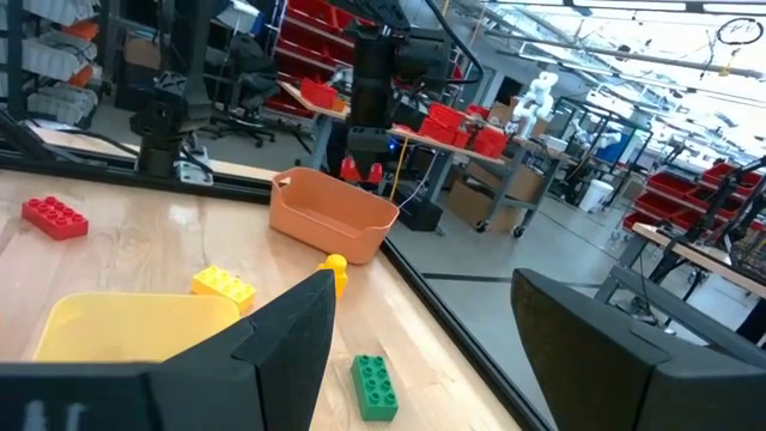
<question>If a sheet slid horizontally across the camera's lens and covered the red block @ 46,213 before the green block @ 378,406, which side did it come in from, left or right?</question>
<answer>Left.</answer>
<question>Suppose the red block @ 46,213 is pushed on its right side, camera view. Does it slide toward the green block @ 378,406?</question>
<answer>No.</answer>
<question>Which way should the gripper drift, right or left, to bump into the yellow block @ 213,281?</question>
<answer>Left.</answer>
